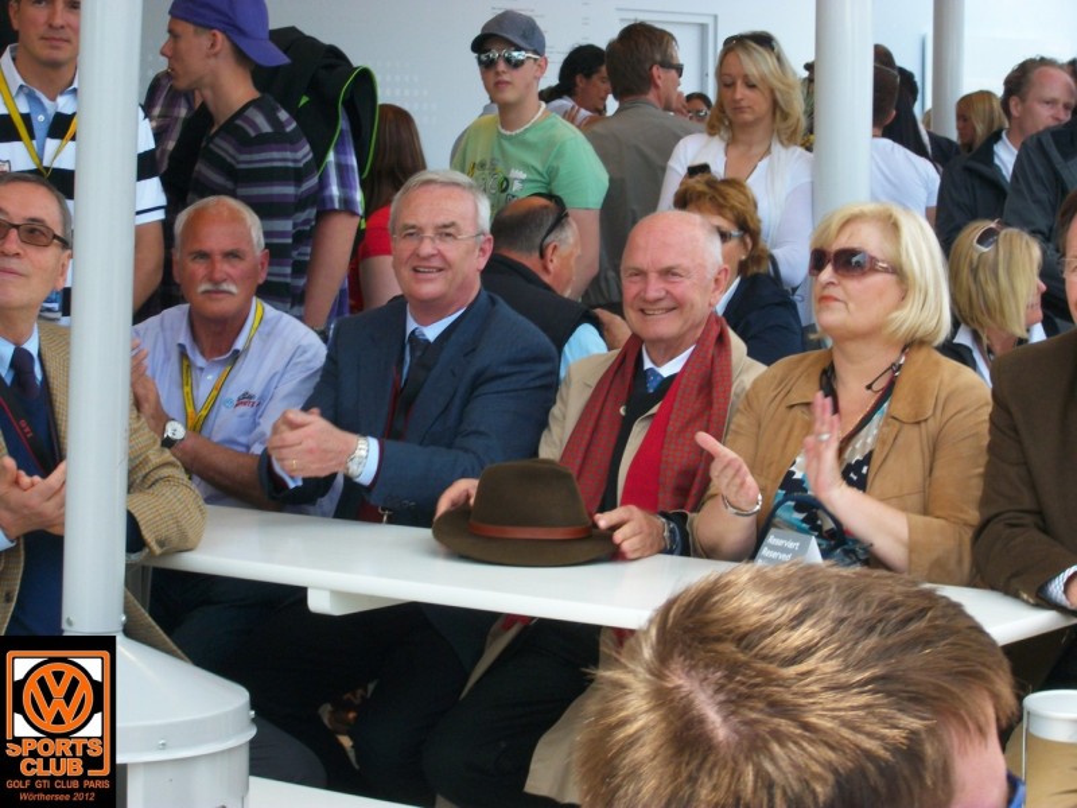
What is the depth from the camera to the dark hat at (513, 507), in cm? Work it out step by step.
Edge pixels: (433, 536), (610, 537)
True span parallel to the image plane: about 29.1 cm
Span in the image = sqrt((610 - 433)^2 + (537 - 536)^2) = 177 px
Focal length: about 3170 px
Distance = focal length * true span / span in the image = 3170 * 29.1 / 177 = 521.2 cm
